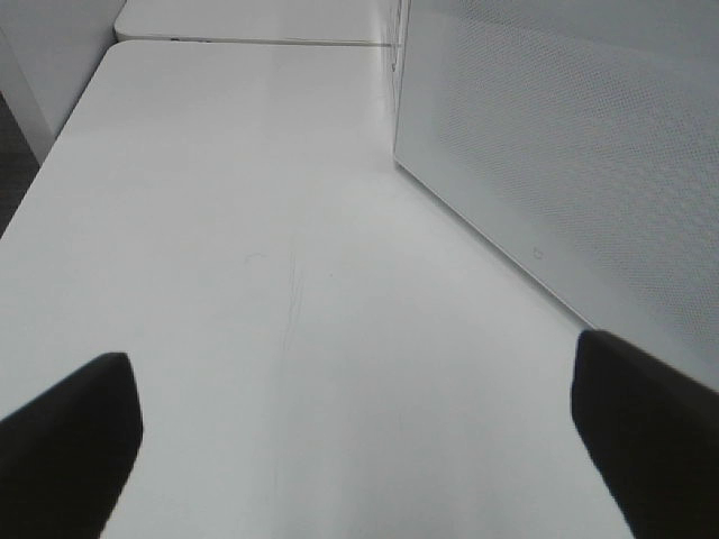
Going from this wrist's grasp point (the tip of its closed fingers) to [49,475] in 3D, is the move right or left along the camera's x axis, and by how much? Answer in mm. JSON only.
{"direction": "left", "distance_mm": 49}

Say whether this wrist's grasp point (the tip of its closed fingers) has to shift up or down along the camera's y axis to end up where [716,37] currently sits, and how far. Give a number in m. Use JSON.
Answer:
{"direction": "up", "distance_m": 0.129}

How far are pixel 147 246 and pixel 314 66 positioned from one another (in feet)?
1.030

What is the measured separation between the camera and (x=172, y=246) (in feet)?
1.537

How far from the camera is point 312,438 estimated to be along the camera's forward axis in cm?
36.1

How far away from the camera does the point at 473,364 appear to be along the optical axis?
0.401m

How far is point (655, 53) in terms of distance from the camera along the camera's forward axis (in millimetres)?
288

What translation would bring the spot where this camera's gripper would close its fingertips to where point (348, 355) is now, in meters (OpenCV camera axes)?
(-0.006, 0.049, 0.283)

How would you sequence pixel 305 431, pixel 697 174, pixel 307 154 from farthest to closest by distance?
1. pixel 307 154
2. pixel 305 431
3. pixel 697 174

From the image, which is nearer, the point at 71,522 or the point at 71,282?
the point at 71,522

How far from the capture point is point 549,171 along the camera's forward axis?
1.251ft

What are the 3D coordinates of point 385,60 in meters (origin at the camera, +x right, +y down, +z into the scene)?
(0.034, -0.224, 0.675)

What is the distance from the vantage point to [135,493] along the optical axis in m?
0.337

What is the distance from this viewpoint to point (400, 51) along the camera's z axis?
0.472 meters

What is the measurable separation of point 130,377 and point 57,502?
1.23 inches

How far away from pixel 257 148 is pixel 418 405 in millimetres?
308

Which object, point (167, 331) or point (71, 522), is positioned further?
point (167, 331)

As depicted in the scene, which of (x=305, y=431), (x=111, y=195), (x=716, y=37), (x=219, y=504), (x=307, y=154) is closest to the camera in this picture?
(x=716, y=37)

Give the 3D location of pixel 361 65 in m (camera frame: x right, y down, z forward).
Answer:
(0.004, -0.215, 0.666)

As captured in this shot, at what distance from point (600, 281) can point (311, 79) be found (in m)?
0.402

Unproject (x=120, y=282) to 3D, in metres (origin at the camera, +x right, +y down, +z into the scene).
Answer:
(-0.187, 0.030, 0.442)

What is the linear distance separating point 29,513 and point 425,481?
29.8 cm

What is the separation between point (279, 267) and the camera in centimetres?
45.7

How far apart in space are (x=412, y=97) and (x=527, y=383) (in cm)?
24.8

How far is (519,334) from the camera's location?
1.377ft

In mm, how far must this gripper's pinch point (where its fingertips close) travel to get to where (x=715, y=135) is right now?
256

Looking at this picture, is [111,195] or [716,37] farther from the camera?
[111,195]
